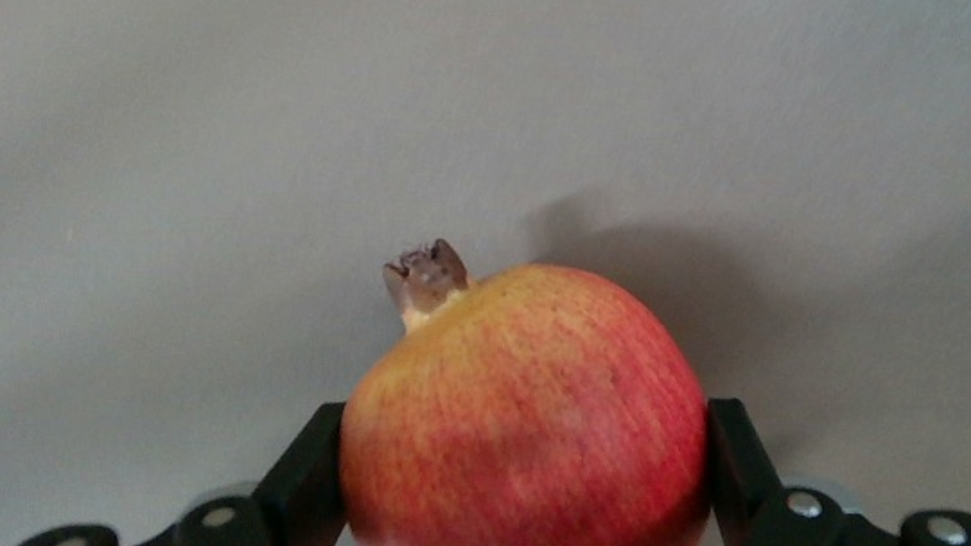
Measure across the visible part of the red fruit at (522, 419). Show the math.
Actual size ≈ 7.2 cm
Endpoints: (343, 419), (704, 419)
Size in the image = 704 - 343 = 361 px
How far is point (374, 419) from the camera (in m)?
0.132
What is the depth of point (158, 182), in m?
0.206
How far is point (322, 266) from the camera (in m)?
0.196
